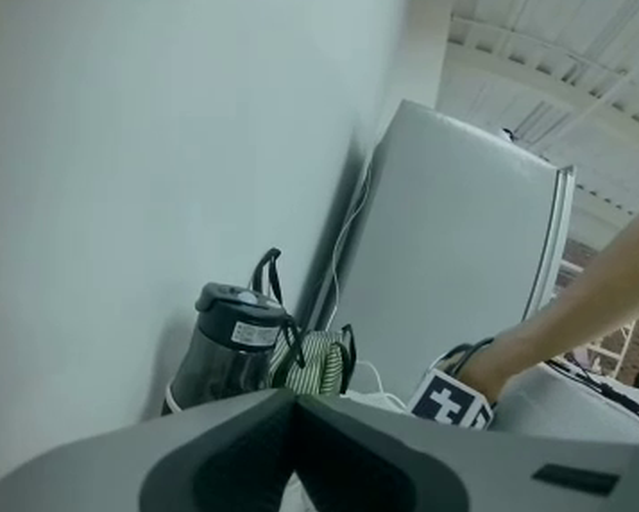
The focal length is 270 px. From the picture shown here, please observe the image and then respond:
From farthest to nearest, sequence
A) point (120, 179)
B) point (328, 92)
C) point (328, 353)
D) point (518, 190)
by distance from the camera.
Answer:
point (518, 190) → point (328, 92) → point (328, 353) → point (120, 179)

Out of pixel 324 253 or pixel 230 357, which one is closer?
pixel 230 357

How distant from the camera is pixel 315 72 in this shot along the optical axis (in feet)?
1.291

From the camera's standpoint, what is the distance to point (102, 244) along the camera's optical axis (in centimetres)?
15.0

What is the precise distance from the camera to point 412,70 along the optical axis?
4.353 feet

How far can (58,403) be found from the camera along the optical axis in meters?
0.132

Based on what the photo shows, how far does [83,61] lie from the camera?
92mm

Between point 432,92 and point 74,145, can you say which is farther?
point 432,92

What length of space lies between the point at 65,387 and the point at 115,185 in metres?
0.157

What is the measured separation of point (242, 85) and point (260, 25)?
0.069 m

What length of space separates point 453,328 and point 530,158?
20.11 inches

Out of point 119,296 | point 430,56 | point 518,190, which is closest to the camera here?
point 119,296

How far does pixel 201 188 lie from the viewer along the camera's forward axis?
23.6cm

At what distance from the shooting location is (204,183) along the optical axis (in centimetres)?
23.8

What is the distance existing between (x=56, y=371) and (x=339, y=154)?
720 mm

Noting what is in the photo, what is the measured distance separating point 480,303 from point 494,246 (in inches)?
5.92

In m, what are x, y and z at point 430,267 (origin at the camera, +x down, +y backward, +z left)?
(0.029, -0.651, -0.275)

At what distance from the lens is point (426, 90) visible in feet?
4.344

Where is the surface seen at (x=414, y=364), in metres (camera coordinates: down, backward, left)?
(0.275, -0.653, -0.245)

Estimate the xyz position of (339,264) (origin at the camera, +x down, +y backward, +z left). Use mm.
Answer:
(25, -826, -61)

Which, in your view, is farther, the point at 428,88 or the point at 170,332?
the point at 428,88

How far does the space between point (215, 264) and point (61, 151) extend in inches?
8.36

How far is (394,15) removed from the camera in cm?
89.7
